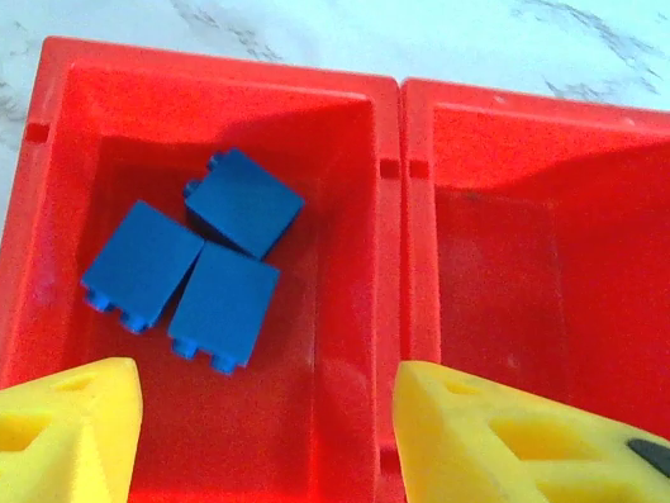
**Is it true that advancing the gripper 0.13 meters would make its fingertips overshoot the blue brick at (221, 312)? Answer yes or no.**
Yes.

**Hey, how would you shift the blue lego at (243, 208) so it ends up where the blue brick at (221, 312) is? Use the camera's left/right, up/down and forward/back. (in m)**
Left: 0.008 meters, down: 0.040 meters, back: 0.013 meters.

